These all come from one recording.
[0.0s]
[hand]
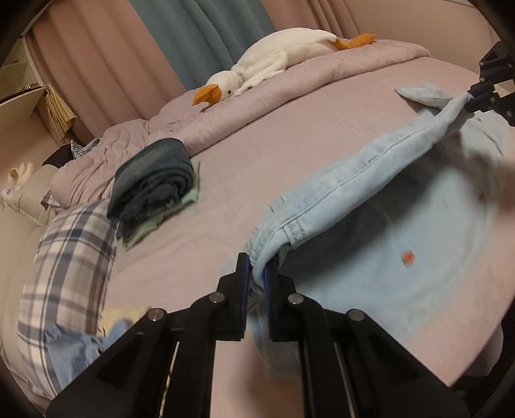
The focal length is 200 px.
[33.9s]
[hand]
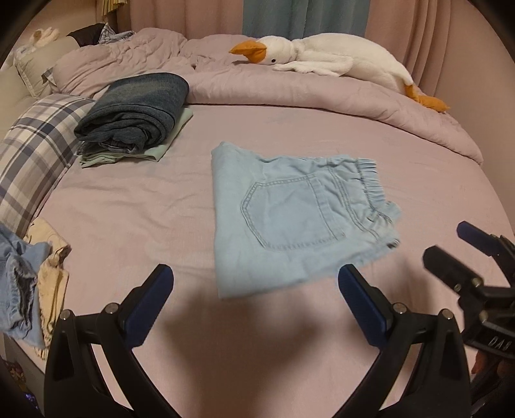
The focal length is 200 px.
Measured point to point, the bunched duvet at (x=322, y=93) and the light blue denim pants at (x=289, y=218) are thirty-seven centimetres apart.
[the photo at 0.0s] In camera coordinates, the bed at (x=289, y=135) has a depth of thirty-nine centimetres.
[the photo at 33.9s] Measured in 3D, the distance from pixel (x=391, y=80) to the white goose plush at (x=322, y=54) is twenty-seven centimetres.
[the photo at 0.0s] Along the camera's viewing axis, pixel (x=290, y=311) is seven centimetres out.
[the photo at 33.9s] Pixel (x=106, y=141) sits twenty-five centimetres from the camera.
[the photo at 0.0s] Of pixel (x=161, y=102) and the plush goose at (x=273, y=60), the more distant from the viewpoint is pixel (x=161, y=102).
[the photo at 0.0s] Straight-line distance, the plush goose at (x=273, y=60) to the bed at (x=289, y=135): forty-five centimetres.
